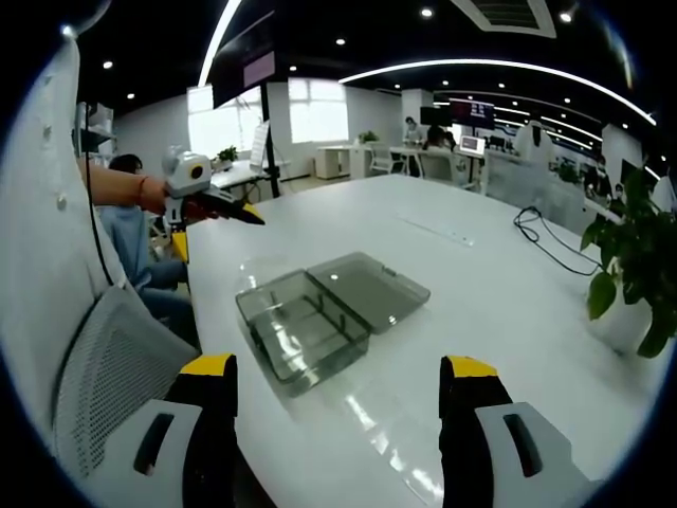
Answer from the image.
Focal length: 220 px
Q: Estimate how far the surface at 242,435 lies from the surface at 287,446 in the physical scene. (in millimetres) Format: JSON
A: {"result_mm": 49}
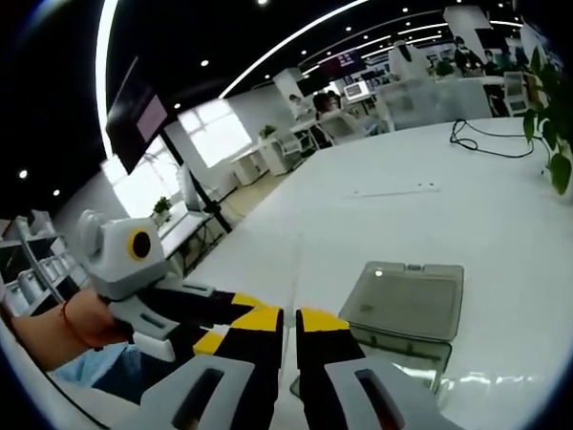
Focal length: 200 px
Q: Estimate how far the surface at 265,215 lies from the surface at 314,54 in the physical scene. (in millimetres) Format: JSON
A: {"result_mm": 6297}
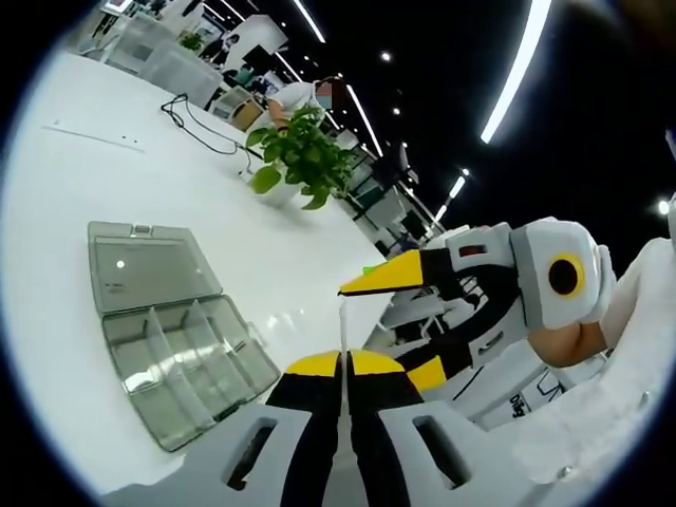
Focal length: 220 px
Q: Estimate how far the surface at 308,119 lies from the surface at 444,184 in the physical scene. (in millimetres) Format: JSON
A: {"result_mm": 5195}
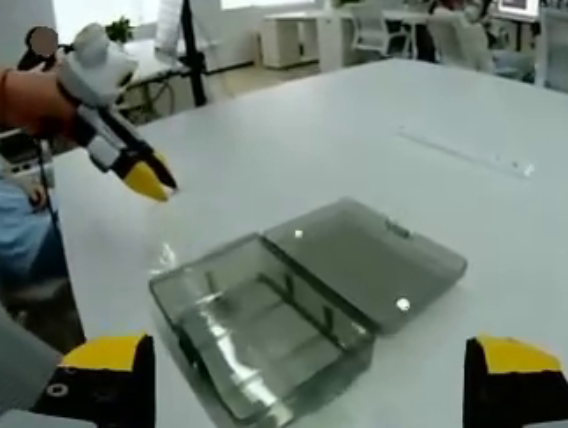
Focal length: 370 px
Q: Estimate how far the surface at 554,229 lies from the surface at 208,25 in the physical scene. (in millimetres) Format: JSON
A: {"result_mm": 5259}
